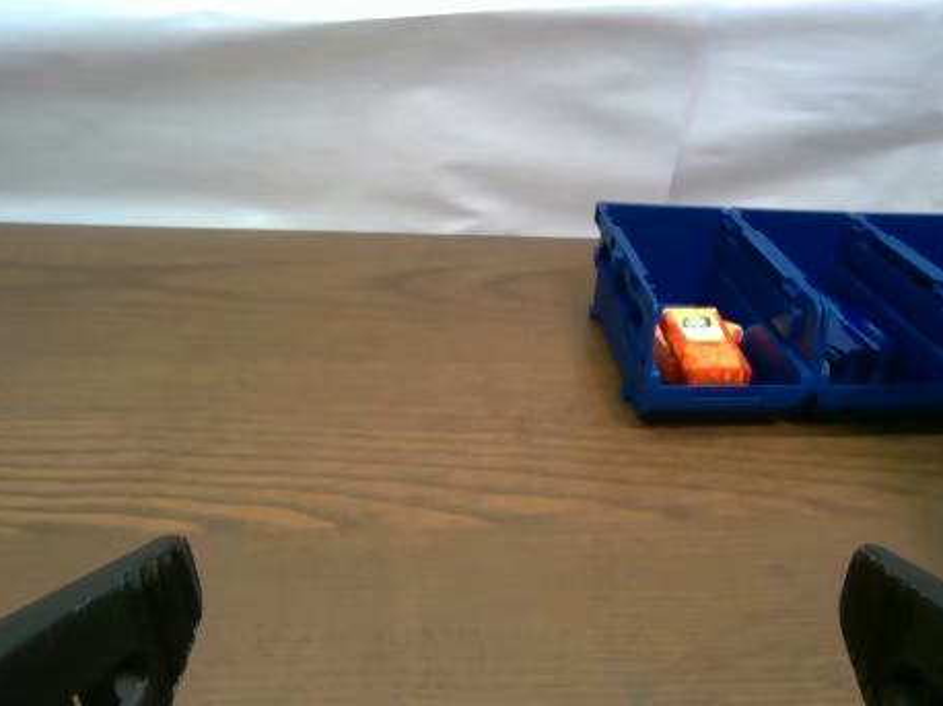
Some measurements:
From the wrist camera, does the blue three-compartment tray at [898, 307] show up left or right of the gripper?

right

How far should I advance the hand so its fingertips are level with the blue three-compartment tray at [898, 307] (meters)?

0.347

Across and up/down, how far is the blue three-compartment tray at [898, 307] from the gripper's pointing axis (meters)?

right 0.238 and down 0.105

